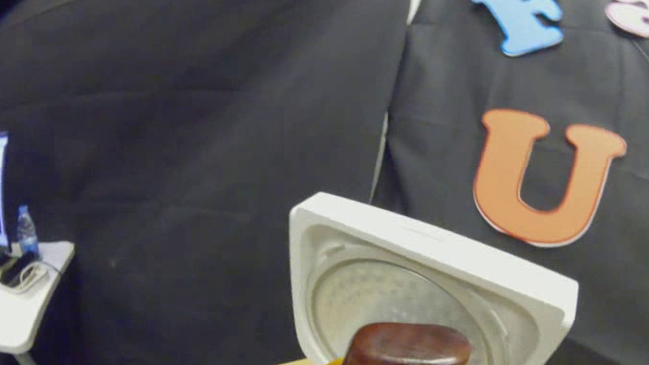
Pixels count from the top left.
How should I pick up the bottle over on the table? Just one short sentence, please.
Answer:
Grip it gently around the middle and keep it upright.
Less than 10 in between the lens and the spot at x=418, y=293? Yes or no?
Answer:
Yes.
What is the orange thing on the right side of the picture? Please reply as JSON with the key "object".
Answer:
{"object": "letter U"}
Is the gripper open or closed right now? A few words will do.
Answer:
Can't tell from this view
